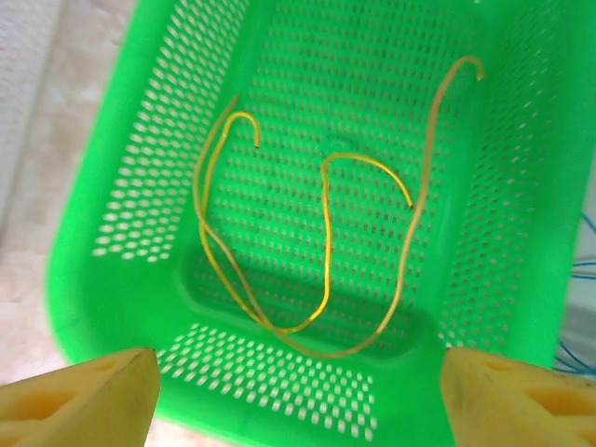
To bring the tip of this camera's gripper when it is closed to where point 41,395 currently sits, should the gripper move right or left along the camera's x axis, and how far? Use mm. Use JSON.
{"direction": "left", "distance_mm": 52}

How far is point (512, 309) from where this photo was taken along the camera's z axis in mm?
185

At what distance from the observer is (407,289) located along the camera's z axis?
0.887ft

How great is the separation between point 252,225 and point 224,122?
0.285 feet

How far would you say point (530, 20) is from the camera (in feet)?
0.80

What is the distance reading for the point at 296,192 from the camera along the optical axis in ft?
0.95

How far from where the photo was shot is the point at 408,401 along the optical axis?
0.715 ft

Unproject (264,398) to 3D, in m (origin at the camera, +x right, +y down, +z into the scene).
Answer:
(-0.019, 0.093, 0.199)

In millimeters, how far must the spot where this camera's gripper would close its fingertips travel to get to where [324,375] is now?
159

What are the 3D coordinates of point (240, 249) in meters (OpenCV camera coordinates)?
(-0.045, 0.017, 0.287)

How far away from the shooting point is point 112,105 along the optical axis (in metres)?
0.21

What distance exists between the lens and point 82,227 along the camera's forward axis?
20.4 cm

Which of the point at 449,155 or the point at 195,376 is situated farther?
the point at 449,155

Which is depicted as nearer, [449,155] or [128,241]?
[128,241]

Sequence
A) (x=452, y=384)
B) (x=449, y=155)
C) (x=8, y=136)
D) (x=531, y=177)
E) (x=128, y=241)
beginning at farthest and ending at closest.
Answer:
(x=8, y=136)
(x=449, y=155)
(x=128, y=241)
(x=531, y=177)
(x=452, y=384)

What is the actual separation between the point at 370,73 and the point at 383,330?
0.20 meters

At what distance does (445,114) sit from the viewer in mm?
285

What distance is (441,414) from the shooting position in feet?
0.65

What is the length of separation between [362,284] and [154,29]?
218 mm

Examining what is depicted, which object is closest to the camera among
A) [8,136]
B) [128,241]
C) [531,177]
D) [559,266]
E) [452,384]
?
[452,384]

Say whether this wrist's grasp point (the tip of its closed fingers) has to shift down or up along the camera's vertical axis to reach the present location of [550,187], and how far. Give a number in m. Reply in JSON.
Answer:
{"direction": "up", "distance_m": 0.056}

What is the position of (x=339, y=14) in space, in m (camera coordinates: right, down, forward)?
(0.034, -0.178, 0.304)

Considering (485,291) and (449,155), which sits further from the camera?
(449,155)

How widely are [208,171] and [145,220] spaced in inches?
2.63

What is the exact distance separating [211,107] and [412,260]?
192mm

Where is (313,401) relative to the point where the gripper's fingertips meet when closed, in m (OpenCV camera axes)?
(0.008, 0.064, 0.114)
